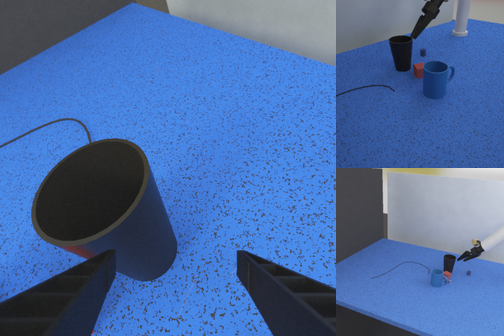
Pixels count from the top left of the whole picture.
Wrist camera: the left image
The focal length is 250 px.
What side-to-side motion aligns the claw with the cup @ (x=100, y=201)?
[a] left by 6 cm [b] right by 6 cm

a

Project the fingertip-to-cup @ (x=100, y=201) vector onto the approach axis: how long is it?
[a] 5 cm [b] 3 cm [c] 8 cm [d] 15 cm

c

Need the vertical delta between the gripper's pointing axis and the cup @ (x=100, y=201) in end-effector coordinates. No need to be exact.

up by 2 cm

